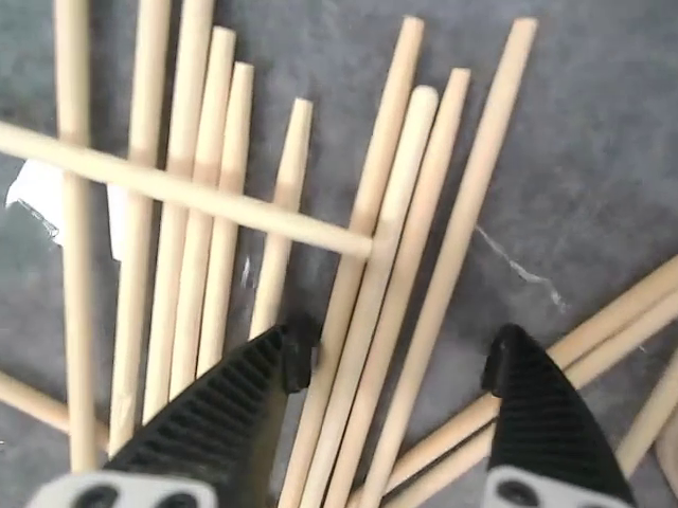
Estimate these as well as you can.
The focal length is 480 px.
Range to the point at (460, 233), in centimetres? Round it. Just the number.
11

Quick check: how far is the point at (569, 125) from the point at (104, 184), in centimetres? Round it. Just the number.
11

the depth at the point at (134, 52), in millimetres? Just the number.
103

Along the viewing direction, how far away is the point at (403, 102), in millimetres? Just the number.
106

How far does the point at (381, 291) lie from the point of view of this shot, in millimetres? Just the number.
118

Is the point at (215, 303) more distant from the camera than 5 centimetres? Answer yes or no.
yes

